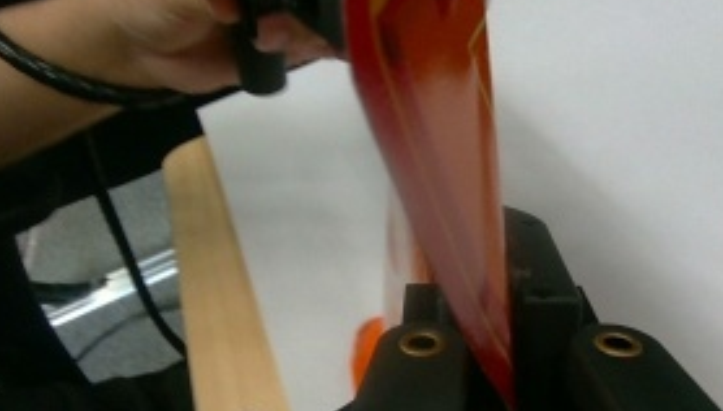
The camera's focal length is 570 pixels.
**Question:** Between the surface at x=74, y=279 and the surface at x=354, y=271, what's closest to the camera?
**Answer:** the surface at x=354, y=271

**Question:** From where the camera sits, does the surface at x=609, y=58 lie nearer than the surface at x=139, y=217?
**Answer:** yes

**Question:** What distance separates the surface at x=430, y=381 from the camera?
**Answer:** 2.6 inches

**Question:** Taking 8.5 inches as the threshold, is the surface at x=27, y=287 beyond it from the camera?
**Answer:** yes

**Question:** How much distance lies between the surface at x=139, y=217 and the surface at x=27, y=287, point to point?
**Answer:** 45.4 inches

